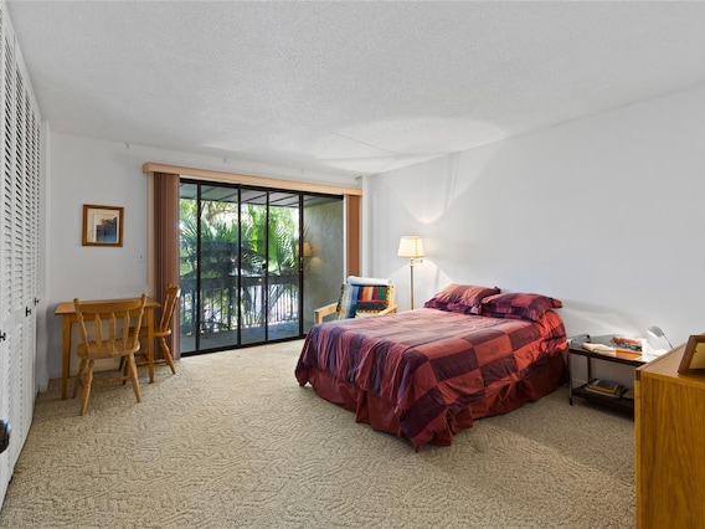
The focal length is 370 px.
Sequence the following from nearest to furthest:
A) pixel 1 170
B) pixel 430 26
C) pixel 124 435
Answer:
pixel 1 170, pixel 430 26, pixel 124 435

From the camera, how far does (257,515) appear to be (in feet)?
5.81

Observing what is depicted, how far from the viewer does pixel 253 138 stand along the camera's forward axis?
12.7 feet

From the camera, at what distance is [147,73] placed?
255cm

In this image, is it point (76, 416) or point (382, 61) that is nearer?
point (382, 61)

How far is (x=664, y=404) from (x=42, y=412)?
3.92 meters

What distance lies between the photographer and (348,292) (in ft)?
15.8

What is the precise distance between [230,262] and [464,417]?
11.2 ft

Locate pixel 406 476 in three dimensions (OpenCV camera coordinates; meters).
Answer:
(0.30, 1.18, 2.07)

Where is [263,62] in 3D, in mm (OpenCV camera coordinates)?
(-572, -1299, 2391)

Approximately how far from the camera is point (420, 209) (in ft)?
16.1

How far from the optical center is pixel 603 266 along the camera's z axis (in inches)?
128

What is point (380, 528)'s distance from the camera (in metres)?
1.68

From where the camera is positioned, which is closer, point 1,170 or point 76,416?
point 1,170

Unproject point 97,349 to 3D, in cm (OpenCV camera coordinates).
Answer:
(-207, 69, 300)

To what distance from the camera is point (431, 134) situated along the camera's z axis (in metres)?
3.77

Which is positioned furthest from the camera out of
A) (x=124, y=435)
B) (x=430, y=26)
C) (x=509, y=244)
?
(x=509, y=244)

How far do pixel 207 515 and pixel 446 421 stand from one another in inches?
56.1

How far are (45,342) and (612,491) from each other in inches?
182

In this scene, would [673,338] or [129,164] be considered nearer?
[673,338]

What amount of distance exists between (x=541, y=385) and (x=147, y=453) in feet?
9.96

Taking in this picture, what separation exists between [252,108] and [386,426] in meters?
2.69

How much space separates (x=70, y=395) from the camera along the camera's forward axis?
3.24 meters
